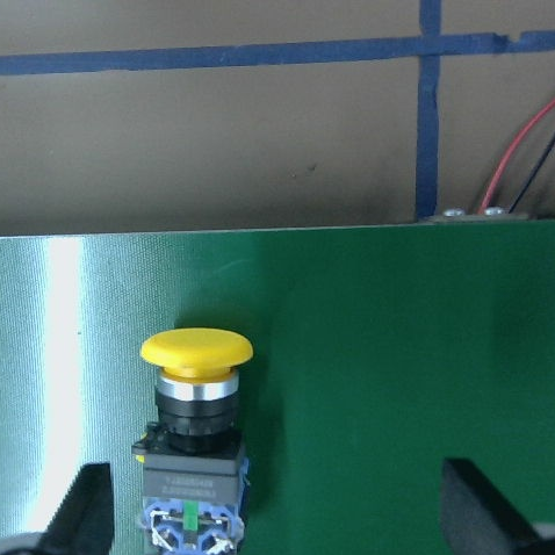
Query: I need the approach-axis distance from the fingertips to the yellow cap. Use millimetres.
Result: 32 mm
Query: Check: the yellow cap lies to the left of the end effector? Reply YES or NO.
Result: YES
